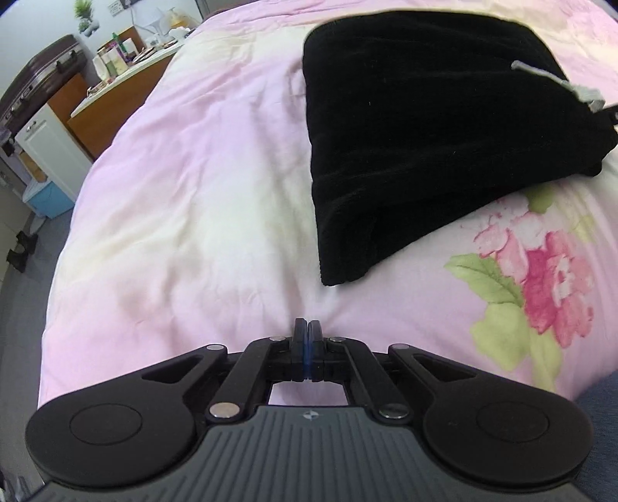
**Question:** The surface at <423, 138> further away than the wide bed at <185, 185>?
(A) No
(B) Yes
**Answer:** A

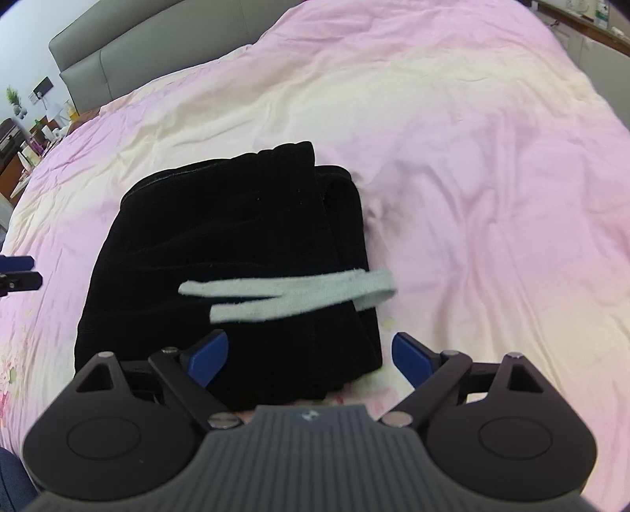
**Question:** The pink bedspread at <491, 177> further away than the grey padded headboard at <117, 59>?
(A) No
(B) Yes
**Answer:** A

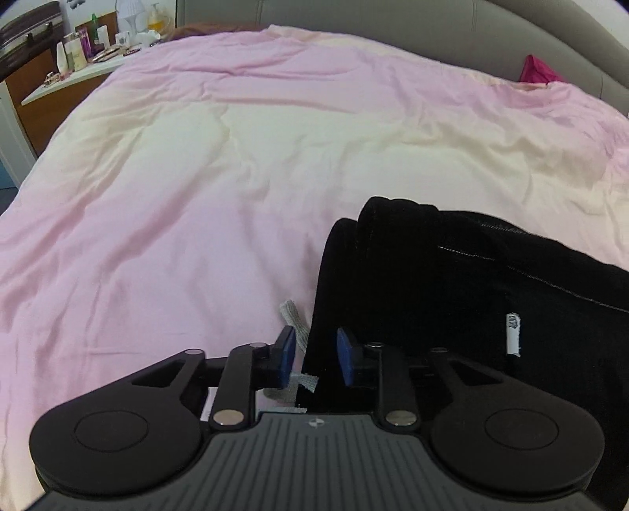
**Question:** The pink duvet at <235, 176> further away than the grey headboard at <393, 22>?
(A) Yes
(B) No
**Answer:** B

